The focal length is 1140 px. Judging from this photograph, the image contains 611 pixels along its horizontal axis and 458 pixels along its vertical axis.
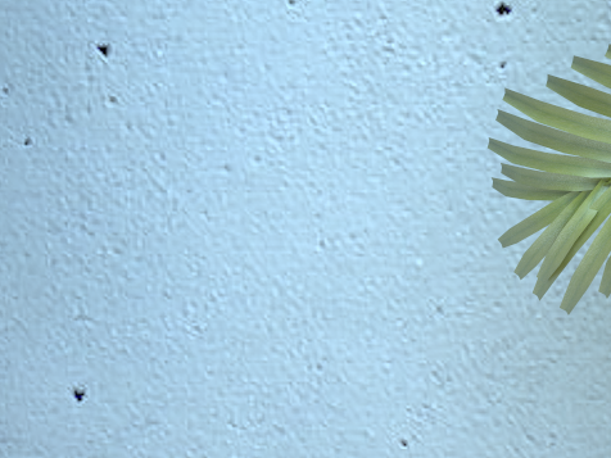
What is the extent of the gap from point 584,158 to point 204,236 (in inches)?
17.6

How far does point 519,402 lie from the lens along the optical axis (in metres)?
0.97

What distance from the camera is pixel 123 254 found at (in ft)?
3.27

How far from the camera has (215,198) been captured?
0.99 m

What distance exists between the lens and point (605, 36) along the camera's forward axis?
0.96 metres

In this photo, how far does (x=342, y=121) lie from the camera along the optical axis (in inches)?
38.6

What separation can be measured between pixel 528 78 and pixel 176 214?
0.32 meters

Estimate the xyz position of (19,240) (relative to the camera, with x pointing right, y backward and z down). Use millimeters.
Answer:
(-244, -1006, 10)

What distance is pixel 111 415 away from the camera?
100 centimetres

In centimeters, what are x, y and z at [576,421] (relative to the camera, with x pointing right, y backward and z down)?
(23, -96, 17)

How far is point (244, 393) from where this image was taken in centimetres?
99

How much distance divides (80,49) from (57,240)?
17 centimetres

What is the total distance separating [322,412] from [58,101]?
35cm

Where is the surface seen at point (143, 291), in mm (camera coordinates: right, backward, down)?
(-139, -996, 54)

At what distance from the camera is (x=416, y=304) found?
0.97m

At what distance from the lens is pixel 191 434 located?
3.25 ft

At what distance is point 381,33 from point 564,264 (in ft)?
1.27

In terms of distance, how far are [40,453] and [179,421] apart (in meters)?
0.12
